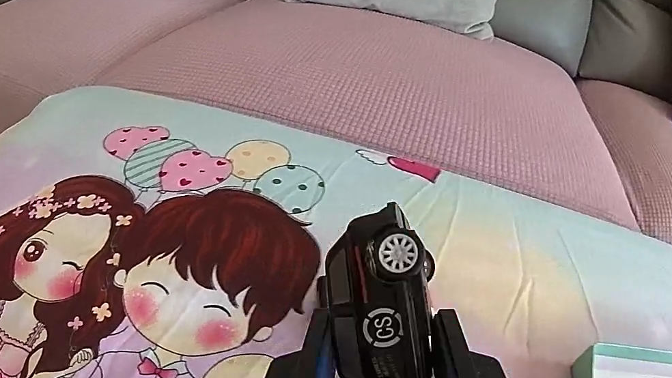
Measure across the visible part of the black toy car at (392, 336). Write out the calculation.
Actual size ≈ 2.5 cm
Opposite edges: (333, 340), (429, 335)
Size in the image = sqrt((429 - 333)^2 + (340 - 335)^2) = 96 px
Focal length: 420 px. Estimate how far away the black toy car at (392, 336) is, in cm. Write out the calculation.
Depth = focal length * actual size / size in the image = 420 * 2.5 / 96 = 10.9 cm
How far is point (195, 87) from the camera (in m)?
0.468
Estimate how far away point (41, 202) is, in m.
0.266
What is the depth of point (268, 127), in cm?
41.1
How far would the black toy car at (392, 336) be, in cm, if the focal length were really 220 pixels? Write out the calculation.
Depth = focal length * actual size / size in the image = 220 * 2.5 / 96 = 5.7 cm
